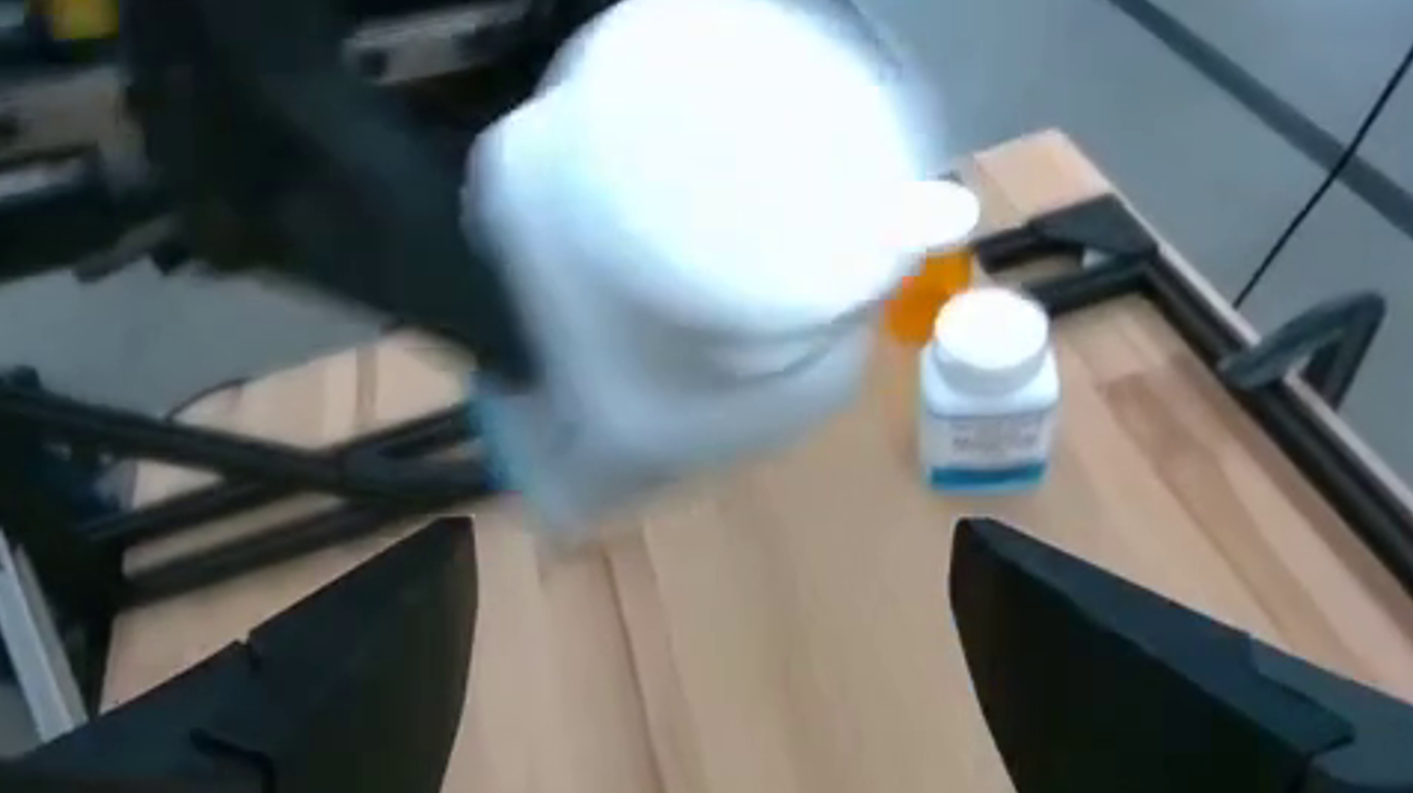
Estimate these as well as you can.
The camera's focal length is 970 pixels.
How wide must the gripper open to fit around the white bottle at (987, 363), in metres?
0.049 metres
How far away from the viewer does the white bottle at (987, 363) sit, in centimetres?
34.4 centimetres
